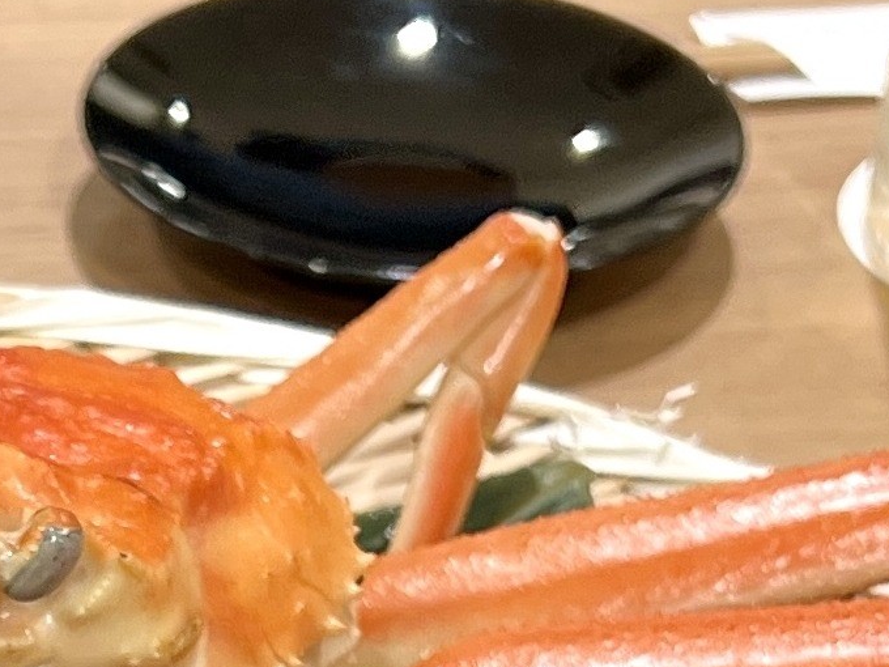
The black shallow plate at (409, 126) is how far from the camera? About 69.7cm.
